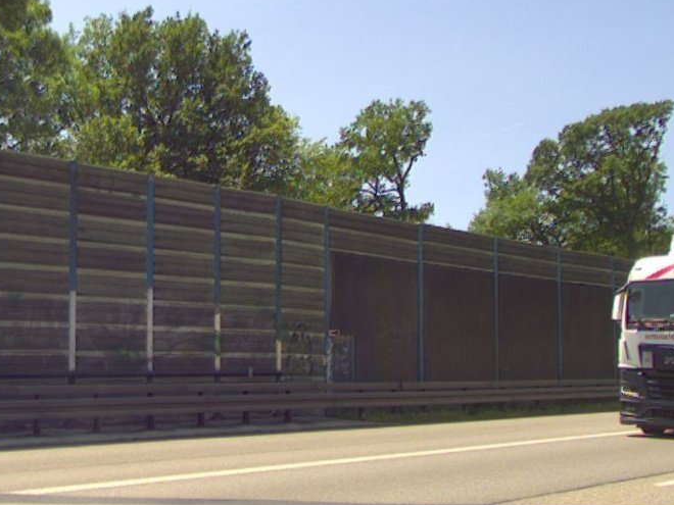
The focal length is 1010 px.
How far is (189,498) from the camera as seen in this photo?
1024 cm

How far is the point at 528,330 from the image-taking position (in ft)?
106

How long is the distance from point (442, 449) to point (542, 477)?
359 cm

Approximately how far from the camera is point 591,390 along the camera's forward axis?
106 feet

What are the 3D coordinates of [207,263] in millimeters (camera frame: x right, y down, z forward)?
(-2705, 201, 21543)

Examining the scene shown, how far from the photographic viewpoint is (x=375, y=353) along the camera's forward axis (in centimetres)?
2609

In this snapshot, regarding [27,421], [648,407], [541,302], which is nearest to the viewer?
[27,421]

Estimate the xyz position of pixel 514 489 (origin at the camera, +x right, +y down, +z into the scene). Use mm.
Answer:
(1938, 2592, 12161)

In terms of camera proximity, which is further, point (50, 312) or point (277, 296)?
point (277, 296)

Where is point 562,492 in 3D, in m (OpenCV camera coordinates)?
(2.44, 2.59, 12.11)

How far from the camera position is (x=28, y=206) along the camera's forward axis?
702 inches

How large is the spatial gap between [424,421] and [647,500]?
12.4 m

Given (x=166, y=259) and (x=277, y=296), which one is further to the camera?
(x=277, y=296)

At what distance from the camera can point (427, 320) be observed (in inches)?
1109

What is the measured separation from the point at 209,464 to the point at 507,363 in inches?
746

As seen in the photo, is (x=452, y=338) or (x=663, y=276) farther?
(x=452, y=338)

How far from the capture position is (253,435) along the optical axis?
61.0ft

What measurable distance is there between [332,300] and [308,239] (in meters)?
1.61

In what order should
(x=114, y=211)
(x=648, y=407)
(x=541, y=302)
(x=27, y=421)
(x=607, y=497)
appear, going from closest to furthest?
(x=607, y=497) < (x=27, y=421) < (x=114, y=211) < (x=648, y=407) < (x=541, y=302)

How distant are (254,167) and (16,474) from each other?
39.9 m

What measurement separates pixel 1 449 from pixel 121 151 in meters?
29.9

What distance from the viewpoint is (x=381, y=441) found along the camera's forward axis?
59.3 feet

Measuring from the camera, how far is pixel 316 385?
72.5ft
